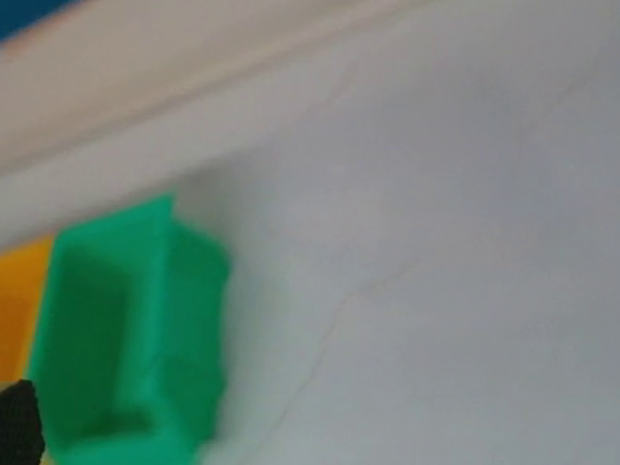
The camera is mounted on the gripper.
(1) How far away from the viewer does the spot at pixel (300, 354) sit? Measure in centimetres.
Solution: 43.5
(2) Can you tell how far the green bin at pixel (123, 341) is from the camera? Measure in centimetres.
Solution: 52.8
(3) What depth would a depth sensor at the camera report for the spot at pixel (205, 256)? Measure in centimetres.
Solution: 47.7
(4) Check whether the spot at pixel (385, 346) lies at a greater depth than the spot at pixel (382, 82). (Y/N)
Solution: N
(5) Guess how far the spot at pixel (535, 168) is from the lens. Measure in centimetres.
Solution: 39.5
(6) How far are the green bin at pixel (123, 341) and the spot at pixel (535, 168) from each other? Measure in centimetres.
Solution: 34.9
